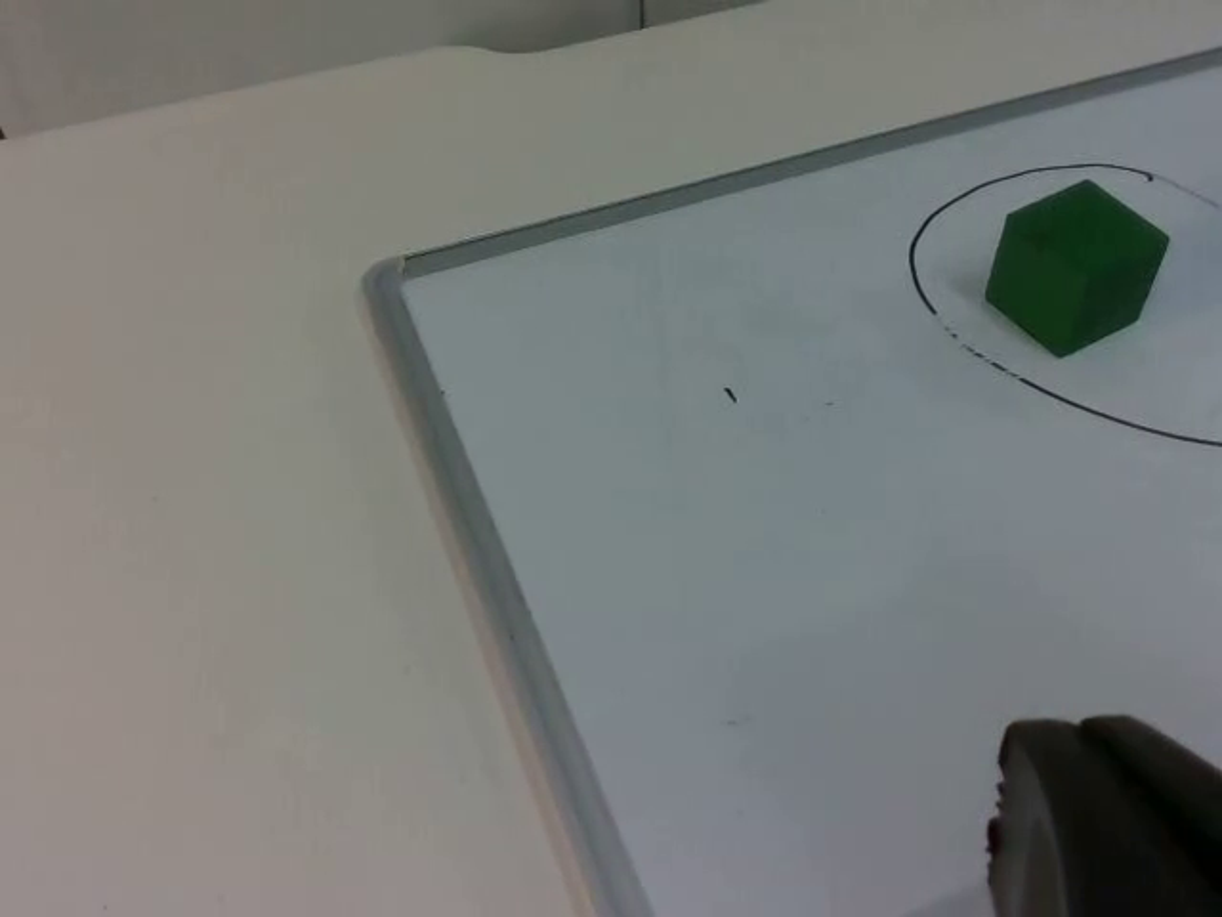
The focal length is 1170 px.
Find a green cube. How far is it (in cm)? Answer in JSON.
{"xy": [1074, 266], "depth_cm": 50.2}
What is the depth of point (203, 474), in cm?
50.4
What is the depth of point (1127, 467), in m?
0.493
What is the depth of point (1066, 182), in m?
0.620
